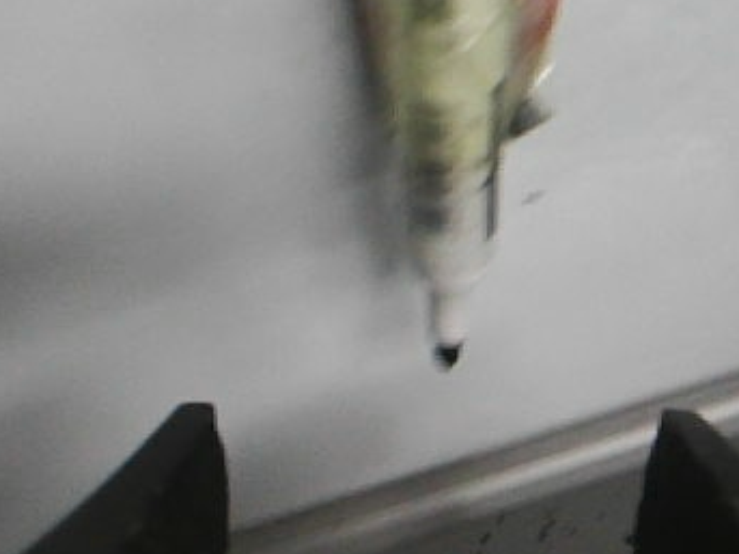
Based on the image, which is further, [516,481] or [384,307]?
[516,481]

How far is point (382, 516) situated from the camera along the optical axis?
0.240m

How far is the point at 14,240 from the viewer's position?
16.8 centimetres

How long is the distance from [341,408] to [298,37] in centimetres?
8.4

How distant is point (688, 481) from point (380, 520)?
0.148 metres

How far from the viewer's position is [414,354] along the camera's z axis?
20.6 centimetres

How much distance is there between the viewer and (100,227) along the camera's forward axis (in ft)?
0.558

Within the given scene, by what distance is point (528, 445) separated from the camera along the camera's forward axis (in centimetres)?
23.7

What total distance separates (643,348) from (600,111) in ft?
0.213

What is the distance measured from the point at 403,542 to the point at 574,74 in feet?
0.384

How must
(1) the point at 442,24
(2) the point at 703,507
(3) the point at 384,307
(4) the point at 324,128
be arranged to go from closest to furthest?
(2) the point at 703,507 < (1) the point at 442,24 < (4) the point at 324,128 < (3) the point at 384,307

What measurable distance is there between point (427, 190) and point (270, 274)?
4.3 centimetres

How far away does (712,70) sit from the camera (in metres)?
0.176

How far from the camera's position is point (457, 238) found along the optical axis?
0.160 metres

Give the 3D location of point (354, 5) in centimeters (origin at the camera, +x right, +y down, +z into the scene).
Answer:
(-0.2, -4.0, 15.3)

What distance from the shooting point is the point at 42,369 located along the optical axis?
0.187 meters

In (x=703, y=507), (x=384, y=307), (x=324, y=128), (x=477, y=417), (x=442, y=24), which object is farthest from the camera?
(x=477, y=417)

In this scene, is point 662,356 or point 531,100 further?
point 662,356

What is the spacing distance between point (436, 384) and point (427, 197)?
69 millimetres

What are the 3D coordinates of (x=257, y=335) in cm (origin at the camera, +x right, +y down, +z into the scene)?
(-2.0, 1.0, 19.3)

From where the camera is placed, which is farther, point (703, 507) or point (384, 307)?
point (384, 307)

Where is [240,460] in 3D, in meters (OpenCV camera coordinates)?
(-0.025, 0.036, 0.216)

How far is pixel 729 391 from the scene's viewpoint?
0.238 m
